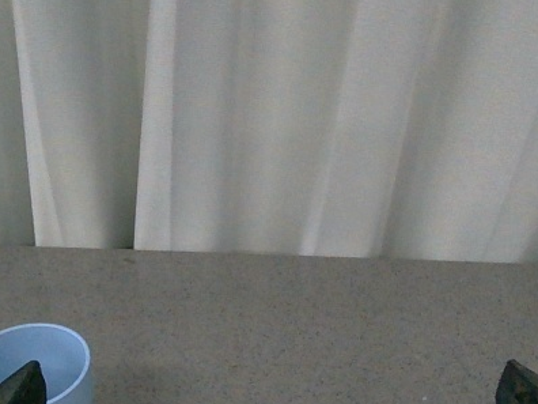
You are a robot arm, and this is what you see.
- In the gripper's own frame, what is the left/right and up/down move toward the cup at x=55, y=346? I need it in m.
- Left by 0.119 m, then down by 0.165 m
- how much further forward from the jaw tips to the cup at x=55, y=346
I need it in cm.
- 21.9 cm
